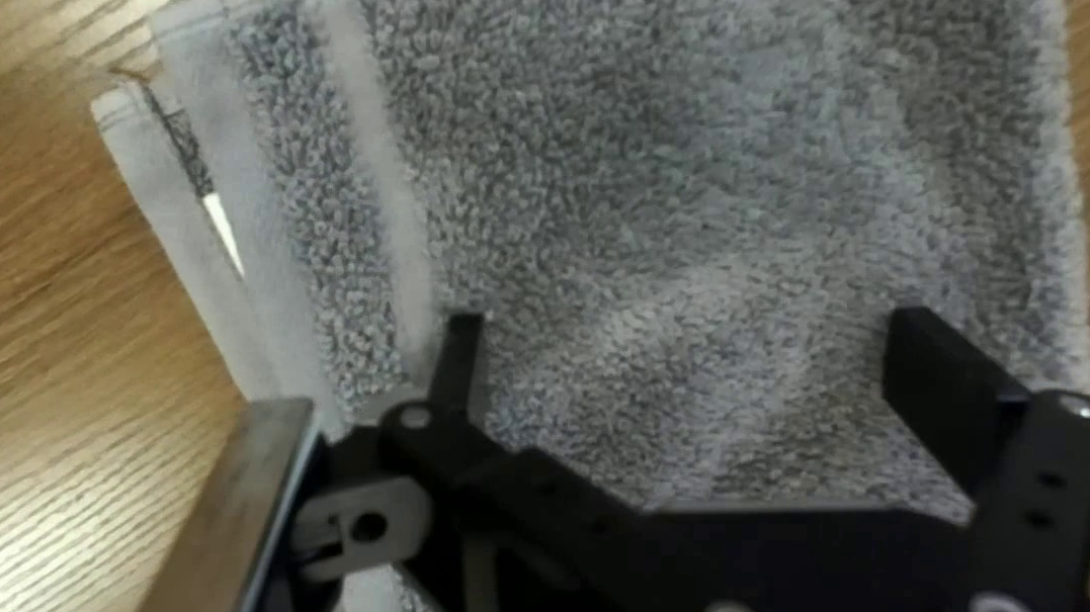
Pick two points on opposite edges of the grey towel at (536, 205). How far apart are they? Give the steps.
Actual size ≈ 18.6 cm
Edge pixels: (227, 205), (1079, 205)
Size in the image = 1079 - 227 = 852 px
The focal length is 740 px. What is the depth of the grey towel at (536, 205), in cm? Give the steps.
Distance = focal length * actual size / size in the image = 740 * 18.6 / 852 = 16.2 cm
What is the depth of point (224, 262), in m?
0.173
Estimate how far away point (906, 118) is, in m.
0.159
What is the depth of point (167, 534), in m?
0.194
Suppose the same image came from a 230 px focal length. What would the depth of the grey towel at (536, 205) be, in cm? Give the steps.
Distance = focal length * actual size / size in the image = 230 * 18.6 / 852 = 5.0 cm
